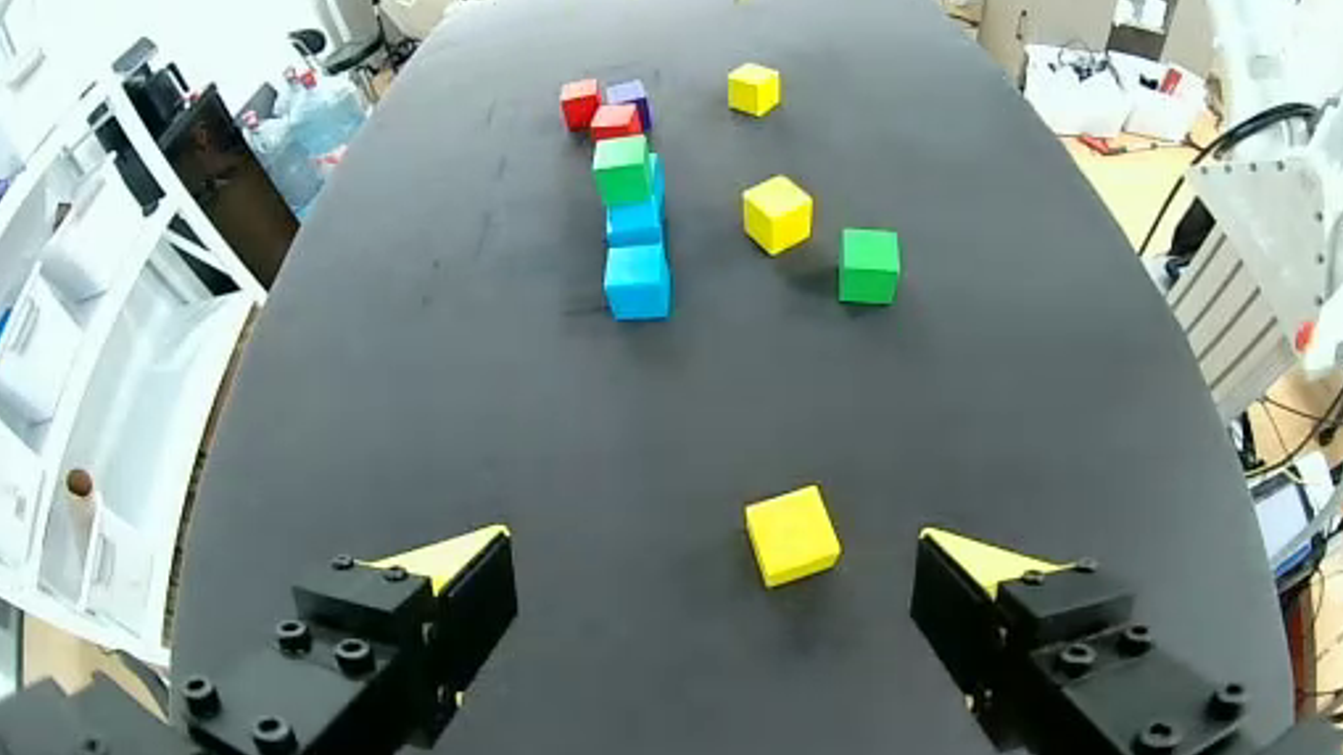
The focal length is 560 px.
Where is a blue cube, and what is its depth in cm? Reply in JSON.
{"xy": [637, 270], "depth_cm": 29.1}
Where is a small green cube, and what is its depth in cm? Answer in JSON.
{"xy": [872, 257], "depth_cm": 28.4}
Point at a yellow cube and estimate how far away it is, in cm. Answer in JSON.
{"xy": [795, 539], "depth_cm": 20.4}
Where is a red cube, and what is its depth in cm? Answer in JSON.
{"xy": [576, 96], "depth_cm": 41.2}
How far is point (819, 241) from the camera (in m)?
0.334
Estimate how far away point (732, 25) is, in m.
0.537
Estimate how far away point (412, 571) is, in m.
0.081
